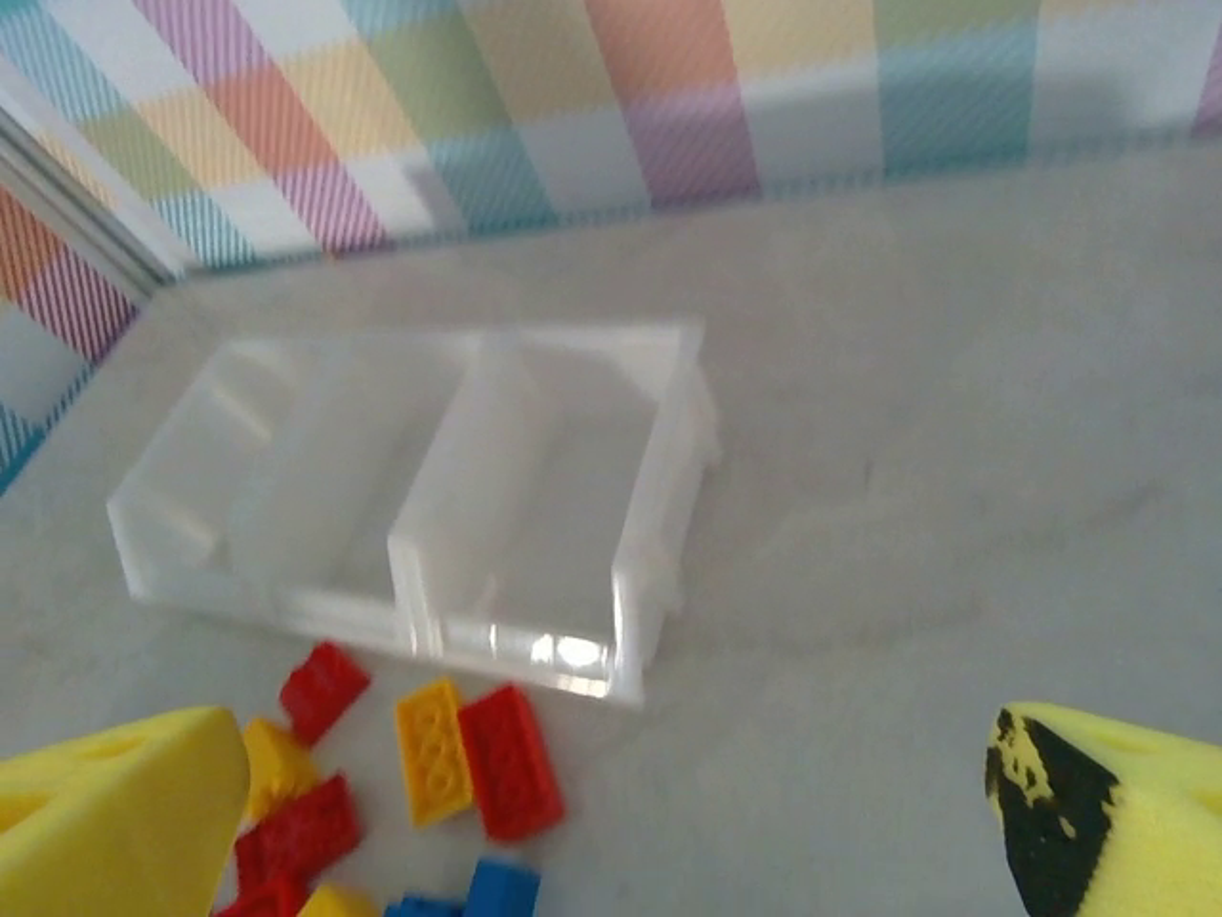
**If the image were rotated 90 degrees clockwise, would the square yellow brick near x=281, y=768 be below or above the studded blue lego near x=503, y=887?**
above

**To set a cup down right next to the square yellow brick near x=281, y=768, which side of the image should it go on, left or right?**
left

